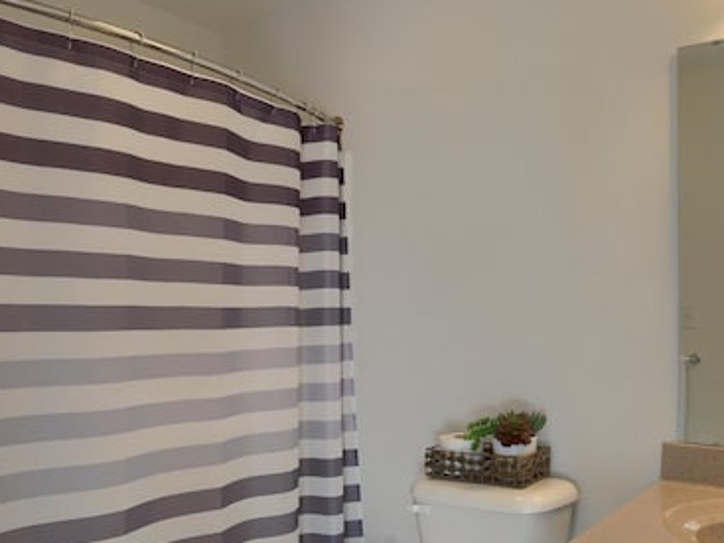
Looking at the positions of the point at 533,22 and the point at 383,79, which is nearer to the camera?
the point at 533,22

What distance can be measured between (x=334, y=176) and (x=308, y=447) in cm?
89

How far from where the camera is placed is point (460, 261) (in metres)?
1.98

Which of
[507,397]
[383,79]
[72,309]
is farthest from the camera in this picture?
[383,79]

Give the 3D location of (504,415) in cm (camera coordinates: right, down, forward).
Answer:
(41, 42, 180)

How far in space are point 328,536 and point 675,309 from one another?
129 cm

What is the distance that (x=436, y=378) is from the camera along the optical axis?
79.2 inches

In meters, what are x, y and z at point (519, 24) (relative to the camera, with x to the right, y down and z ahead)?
(0.47, -0.72, 1.89)

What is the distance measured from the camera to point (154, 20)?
262 cm

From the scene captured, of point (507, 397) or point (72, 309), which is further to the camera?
point (507, 397)

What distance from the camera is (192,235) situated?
178 cm

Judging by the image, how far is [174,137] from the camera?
1.77m

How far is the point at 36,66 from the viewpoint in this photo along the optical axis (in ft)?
5.00

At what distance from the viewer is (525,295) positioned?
1.83 meters

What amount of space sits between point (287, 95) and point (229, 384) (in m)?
1.01

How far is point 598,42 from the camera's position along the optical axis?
1.74 m

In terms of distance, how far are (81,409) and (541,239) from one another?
1261 millimetres

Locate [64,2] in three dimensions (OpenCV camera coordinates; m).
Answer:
(-1.00, -0.91, 2.38)

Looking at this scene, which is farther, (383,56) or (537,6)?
(383,56)

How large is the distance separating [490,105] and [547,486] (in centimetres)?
112

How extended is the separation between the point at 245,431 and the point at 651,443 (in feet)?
3.72

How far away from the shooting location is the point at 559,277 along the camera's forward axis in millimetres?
1766

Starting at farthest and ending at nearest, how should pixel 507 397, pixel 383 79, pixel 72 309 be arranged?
1. pixel 383 79
2. pixel 507 397
3. pixel 72 309
